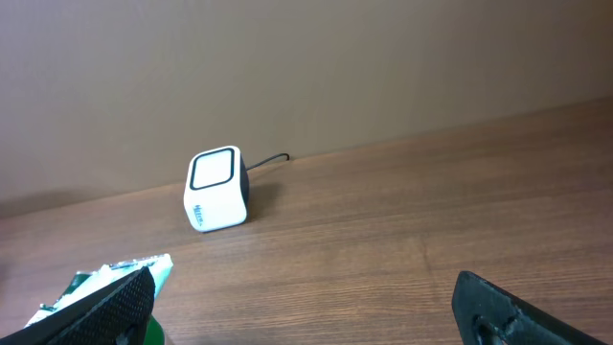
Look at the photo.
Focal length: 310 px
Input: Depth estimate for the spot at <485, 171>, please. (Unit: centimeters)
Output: 44.0 cm
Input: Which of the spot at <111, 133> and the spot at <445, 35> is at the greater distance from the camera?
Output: The spot at <111, 133>
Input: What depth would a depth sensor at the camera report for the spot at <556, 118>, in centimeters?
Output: 52.5 cm
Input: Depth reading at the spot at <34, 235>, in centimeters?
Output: 62.4 cm
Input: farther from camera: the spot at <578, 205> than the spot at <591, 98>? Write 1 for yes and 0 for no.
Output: 0
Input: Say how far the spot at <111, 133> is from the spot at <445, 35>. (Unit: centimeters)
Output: 66.8 cm
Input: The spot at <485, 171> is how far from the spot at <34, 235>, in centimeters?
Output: 83.5 cm
